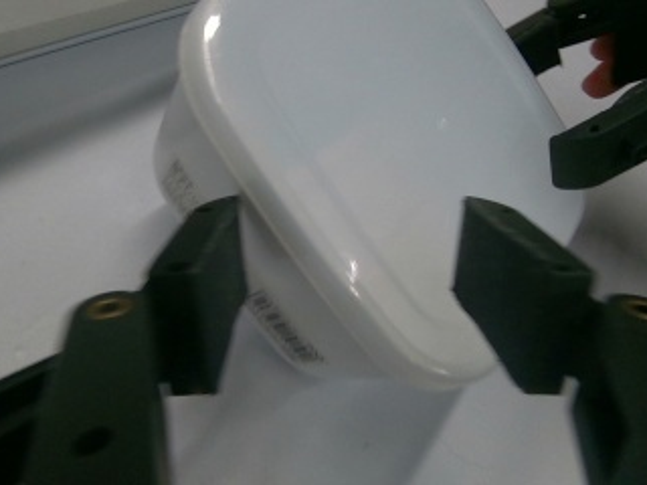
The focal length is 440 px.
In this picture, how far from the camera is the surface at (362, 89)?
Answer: About 13.5 cm.
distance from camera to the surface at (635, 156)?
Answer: About 13.9 cm.
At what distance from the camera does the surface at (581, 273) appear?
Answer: About 7.4 cm.
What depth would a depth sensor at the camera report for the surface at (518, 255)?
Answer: About 8.2 cm.
